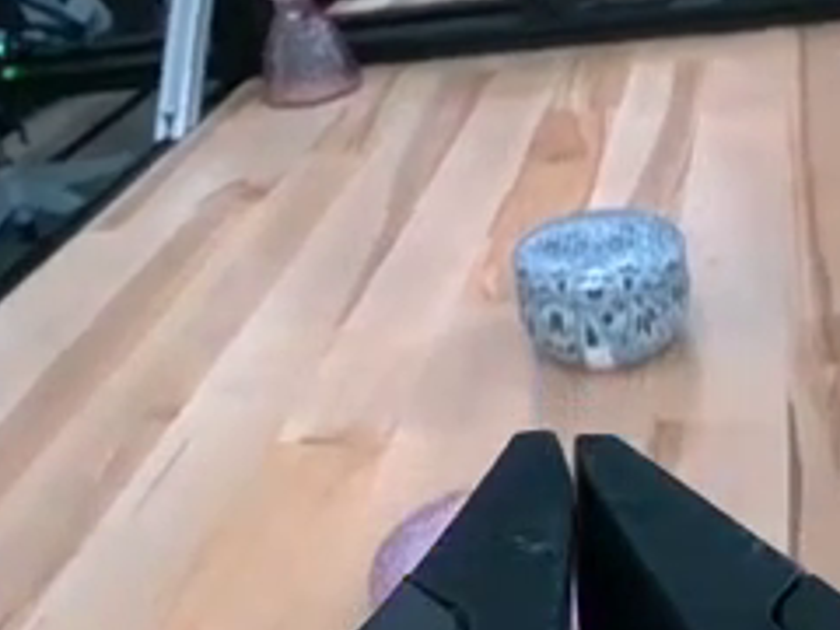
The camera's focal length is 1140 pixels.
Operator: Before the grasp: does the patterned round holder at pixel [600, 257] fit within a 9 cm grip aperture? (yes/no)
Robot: yes
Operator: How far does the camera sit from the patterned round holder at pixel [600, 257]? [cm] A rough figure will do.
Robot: I'd say 39 cm.
